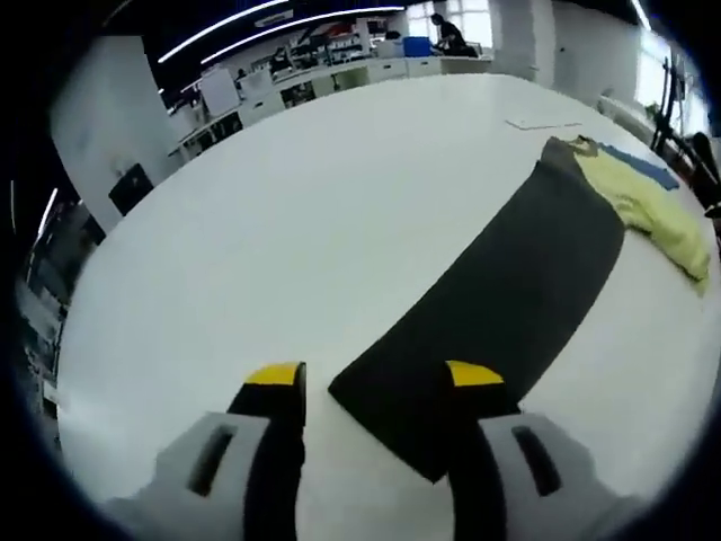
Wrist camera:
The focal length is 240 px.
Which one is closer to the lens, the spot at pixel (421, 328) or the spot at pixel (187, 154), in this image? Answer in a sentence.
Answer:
Between the spot at pixel (187, 154) and the spot at pixel (421, 328), the nearer to the camera turns out to be the spot at pixel (421, 328).
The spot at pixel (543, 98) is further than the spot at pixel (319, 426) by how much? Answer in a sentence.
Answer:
The spot at pixel (543, 98) sits deeper in the scene than the spot at pixel (319, 426), by 36.2 cm.
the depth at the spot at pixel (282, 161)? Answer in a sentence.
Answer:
Measured from the camera, the spot at pixel (282, 161) is 34.5 cm away.
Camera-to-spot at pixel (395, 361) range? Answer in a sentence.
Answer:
From where the picture was taken, the spot at pixel (395, 361) is about 13.4 cm away.
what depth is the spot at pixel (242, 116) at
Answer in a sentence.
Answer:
The spot at pixel (242, 116) sits 138.4 cm from the camera.
